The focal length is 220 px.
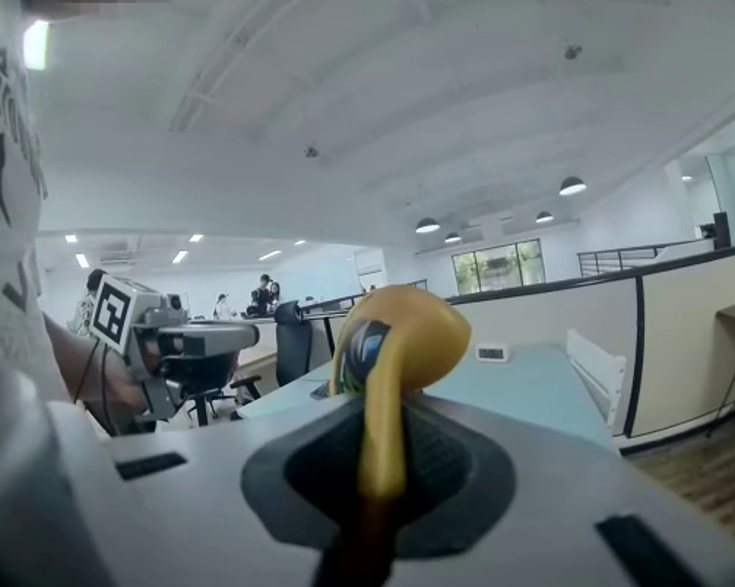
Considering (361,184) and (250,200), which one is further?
(361,184)

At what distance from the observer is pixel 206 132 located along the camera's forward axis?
2.118m

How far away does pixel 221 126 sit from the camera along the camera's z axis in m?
2.195

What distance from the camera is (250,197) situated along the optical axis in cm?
281.5

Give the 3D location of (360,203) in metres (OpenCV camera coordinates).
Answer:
(-0.186, -2.067, 4.785)

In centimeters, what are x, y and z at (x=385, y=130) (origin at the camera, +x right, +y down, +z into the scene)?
(24.8, -265.6, 302.1)

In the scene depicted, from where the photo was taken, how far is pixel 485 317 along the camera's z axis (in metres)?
1.002

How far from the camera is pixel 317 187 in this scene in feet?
12.487

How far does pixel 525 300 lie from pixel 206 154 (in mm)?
3629

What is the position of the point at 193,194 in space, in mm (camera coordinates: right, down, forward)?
(-2144, -1156, 2155)

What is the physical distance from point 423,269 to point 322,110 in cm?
574.3

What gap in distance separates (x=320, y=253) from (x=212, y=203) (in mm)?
4431

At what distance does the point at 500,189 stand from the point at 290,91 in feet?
18.523

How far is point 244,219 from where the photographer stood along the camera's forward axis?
2793 millimetres

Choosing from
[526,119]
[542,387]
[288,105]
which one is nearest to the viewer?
[542,387]

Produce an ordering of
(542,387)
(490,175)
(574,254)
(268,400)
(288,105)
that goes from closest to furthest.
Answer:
(542,387)
(268,400)
(288,105)
(490,175)
(574,254)

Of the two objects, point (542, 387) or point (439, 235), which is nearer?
point (542, 387)

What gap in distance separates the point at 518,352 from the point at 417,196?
206.67 inches

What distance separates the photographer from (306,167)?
3.527 m

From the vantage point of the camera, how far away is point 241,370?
1541mm

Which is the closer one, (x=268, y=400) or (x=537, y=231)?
(x=268, y=400)

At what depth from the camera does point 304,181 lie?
3565mm

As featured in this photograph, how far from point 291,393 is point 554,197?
796.7 cm
